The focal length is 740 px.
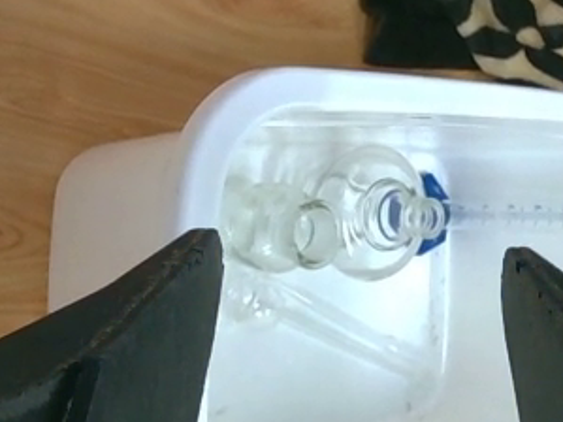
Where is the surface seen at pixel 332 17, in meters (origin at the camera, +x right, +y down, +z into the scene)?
(0.033, -0.123, 0.463)

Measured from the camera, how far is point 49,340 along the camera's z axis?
0.095 m

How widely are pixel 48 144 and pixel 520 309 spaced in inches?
11.47

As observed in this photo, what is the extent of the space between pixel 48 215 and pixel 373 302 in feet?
0.729

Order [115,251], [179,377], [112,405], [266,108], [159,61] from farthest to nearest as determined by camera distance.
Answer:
[159,61], [115,251], [266,108], [179,377], [112,405]

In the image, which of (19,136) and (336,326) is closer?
(19,136)

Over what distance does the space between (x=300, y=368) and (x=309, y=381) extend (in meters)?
0.012

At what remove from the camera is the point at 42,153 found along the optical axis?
0.368 metres

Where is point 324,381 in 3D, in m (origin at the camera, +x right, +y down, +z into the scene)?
(0.028, 0.108, 0.476)

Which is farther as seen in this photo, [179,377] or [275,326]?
[275,326]

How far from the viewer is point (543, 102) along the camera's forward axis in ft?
1.003

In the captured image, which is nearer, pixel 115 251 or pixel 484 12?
pixel 115 251

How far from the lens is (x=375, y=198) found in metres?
0.409

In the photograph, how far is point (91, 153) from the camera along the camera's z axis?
36.1 centimetres

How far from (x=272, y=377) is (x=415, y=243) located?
11.7 cm

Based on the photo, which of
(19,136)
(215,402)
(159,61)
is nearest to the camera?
(19,136)

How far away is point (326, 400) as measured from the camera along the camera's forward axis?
1.569 feet

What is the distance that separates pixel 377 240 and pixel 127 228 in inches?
6.42

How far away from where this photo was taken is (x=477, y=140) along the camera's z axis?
47.4 centimetres

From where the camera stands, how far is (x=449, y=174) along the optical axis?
20.34 inches

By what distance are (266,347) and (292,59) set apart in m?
0.174

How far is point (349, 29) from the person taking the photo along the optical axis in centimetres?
47.2

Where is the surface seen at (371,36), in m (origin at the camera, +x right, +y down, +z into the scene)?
(0.060, -0.115, 0.478)
